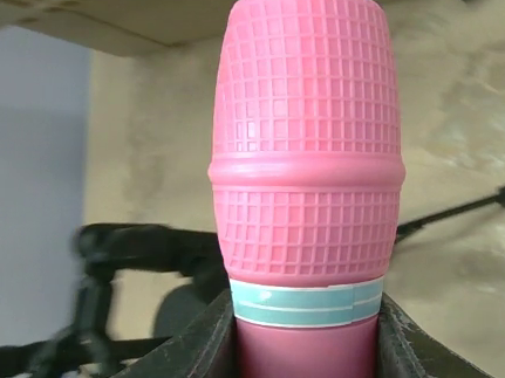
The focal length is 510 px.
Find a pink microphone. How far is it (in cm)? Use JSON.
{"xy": [306, 171], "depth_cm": 9.9}
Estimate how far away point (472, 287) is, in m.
0.297
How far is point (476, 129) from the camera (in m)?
0.302
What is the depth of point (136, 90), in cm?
57.3
